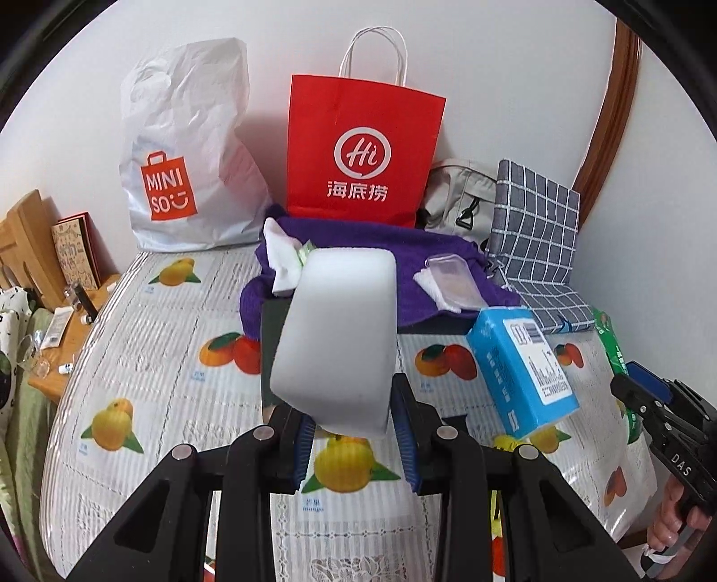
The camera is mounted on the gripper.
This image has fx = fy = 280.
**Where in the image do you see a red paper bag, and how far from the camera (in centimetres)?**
(362,152), 36.4 cm

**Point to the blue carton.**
(520,367)

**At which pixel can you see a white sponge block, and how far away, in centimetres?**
(341,335), 9.5 cm

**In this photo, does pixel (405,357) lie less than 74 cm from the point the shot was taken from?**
Yes

